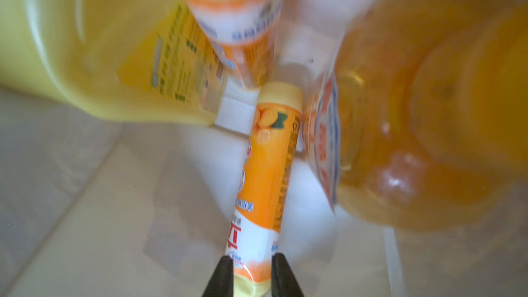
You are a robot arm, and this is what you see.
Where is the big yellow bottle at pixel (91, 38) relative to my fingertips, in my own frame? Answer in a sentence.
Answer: Move the gripper 58 mm to the left, 88 mm up and 19 mm forward.
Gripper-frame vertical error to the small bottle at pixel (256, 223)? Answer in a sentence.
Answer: In gripper coordinates, the vertical correction needed to align with the small bottle at pixel (256, 223) is 61 mm down.
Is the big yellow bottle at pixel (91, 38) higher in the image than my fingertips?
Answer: Yes.
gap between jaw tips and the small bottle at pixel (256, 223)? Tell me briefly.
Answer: Roughly 106 mm.
